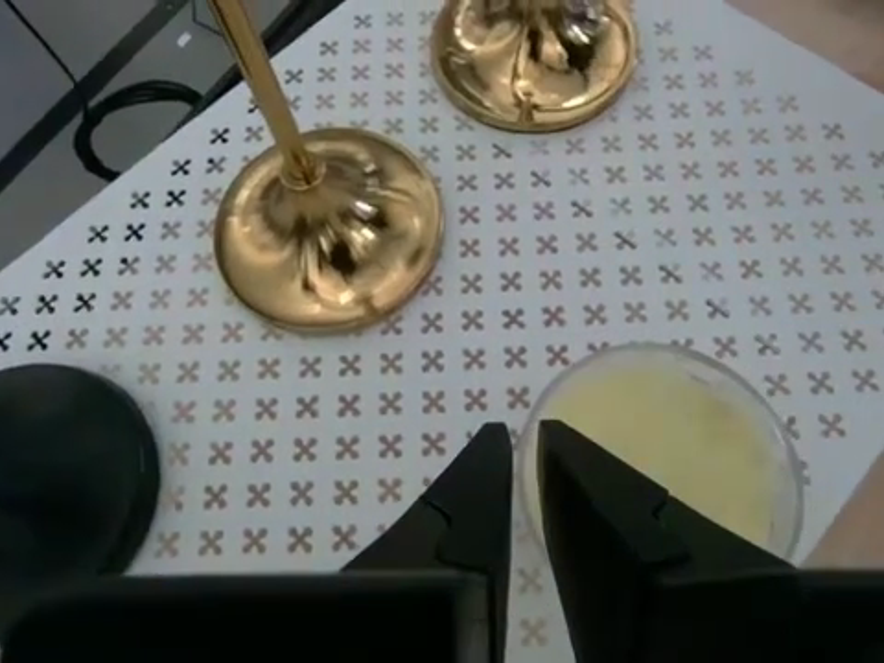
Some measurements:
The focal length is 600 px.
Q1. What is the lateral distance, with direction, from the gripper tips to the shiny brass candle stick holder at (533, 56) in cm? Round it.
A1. I'd say 1 cm to the right.

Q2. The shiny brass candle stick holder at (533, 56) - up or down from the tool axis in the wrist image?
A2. Move up in the image.

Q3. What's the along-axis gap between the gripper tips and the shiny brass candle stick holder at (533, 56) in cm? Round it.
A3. Close to 11 cm.

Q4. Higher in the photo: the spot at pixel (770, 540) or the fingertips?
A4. The fingertips are higher in the photo.

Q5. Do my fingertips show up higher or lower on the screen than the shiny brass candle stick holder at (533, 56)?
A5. The fingertips are lower in the photo.

